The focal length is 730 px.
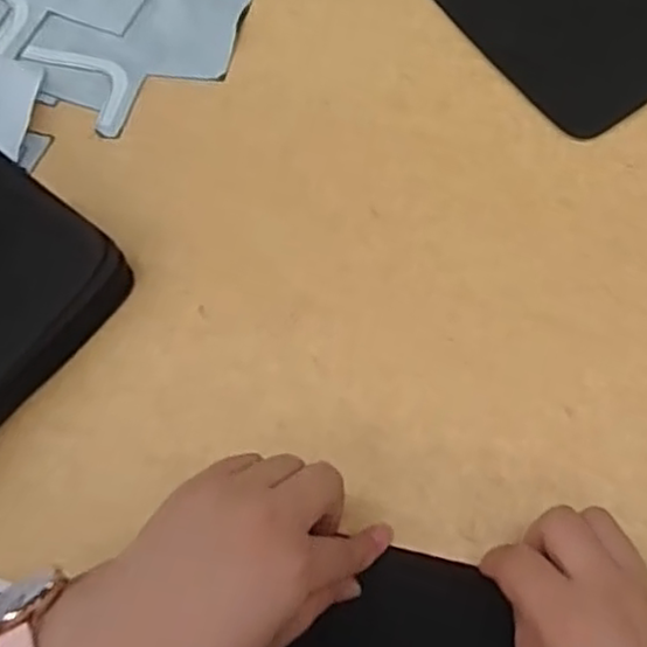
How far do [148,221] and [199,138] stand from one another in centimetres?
7.1

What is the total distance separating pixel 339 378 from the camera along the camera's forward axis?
0.446 m

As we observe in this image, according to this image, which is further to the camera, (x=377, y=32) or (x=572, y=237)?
(x=377, y=32)

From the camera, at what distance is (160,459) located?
44.7 cm

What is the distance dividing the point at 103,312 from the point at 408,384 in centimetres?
19.1

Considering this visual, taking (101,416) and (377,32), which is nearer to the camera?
(101,416)

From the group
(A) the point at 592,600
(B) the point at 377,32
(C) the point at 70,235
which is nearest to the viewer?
(A) the point at 592,600

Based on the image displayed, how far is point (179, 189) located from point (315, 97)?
115 millimetres

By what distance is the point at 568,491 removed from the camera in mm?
389

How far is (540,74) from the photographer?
481 millimetres

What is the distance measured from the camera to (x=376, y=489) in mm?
416

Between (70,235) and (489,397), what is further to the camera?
(70,235)

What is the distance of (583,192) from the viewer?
0.448 meters

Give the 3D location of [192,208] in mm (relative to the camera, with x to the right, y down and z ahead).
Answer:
(-83, -78, 499)

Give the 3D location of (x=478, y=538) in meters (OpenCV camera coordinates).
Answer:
(0.083, 0.110, 0.396)

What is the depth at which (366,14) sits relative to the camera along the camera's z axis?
20.99 inches

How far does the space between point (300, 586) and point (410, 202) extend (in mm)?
245

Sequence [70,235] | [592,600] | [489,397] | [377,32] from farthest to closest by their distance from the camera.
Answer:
[377,32] → [70,235] → [489,397] → [592,600]

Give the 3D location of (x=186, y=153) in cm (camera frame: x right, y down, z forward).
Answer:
(-9.2, -12.0, 51.9)

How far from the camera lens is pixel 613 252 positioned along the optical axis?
426 millimetres

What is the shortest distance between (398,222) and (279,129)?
0.375 feet

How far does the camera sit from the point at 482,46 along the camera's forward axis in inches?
19.66

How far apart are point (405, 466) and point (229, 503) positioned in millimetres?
109
